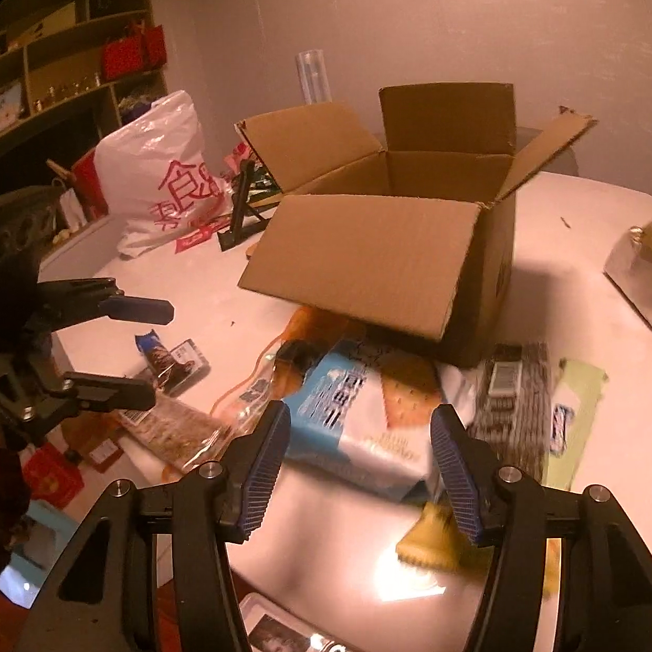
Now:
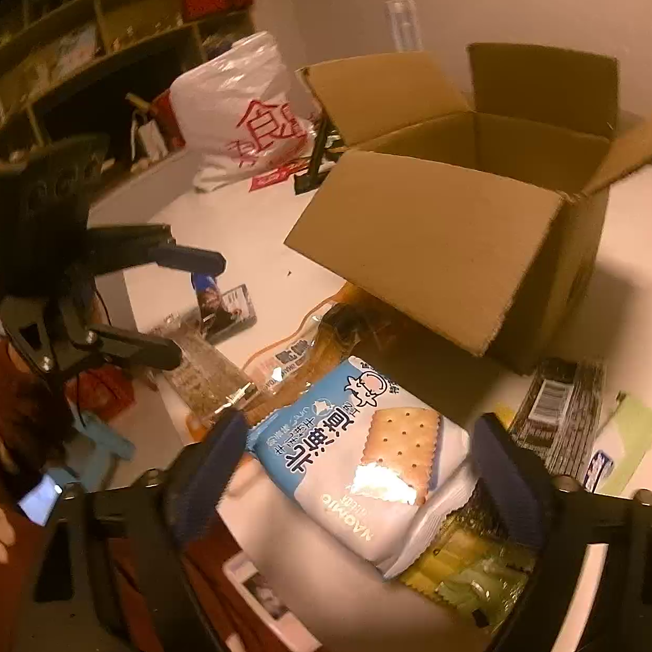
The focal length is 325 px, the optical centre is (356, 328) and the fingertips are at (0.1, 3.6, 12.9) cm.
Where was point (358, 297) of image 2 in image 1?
[304, 331]
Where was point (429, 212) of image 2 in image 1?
[371, 236]
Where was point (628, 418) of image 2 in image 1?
[574, 376]
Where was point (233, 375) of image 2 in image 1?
[203, 421]
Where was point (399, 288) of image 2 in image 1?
[358, 302]
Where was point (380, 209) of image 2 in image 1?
[327, 240]
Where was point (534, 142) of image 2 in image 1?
[445, 168]
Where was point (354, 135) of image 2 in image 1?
[289, 182]
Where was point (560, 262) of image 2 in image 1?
[486, 263]
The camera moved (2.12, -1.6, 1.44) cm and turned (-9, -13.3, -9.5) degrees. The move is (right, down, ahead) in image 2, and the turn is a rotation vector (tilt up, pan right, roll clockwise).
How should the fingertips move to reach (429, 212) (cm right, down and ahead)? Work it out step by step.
In image 1: (371, 236)
Lens distortion: too large to triangulate
Estimated depth ~ 12.4 cm
Right of the camera ~ 3.0 cm
Down from the camera ~ -4.7 cm
Offset = (right, down, depth) - fingertips = (3.0, -4.7, 12.4) - (0.1, 3.6, 12.9) = (2.9, -8.3, -0.5) cm
Between the fingers? no
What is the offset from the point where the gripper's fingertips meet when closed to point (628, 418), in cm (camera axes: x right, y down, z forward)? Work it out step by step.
In image 1: (574, 376)
Lens distortion: too large to triangulate
Estimated depth ~ 11.3 cm
Right of the camera ~ 13.5 cm
Down from the camera ~ 4.4 cm
Offset = (right, down, depth) - fingertips = (13.5, 4.4, 11.3) - (0.1, 3.6, 12.9) = (13.4, 0.8, -1.6) cm
Between the fingers? no
